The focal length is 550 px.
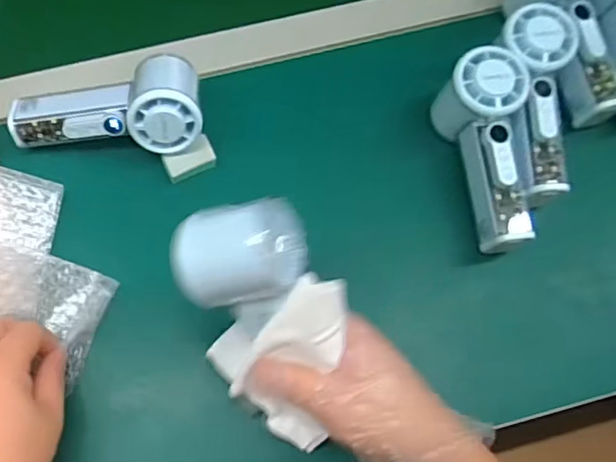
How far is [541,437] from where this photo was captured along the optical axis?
112.2 cm

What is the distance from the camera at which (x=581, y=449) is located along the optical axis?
1.047 m

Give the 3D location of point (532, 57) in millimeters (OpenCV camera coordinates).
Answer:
(166, -129, 494)

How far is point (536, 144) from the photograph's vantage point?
48.6cm

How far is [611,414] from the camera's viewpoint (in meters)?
0.973

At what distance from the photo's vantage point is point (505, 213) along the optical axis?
45.9cm

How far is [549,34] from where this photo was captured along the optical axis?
50.1 centimetres

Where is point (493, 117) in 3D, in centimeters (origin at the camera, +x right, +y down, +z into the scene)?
(13.6, -8.2, 47.8)

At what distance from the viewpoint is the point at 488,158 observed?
0.468m

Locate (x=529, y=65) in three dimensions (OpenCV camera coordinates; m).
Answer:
(0.163, -0.122, 0.489)

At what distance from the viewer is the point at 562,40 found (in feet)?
1.640

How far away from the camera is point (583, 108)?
52.4 centimetres
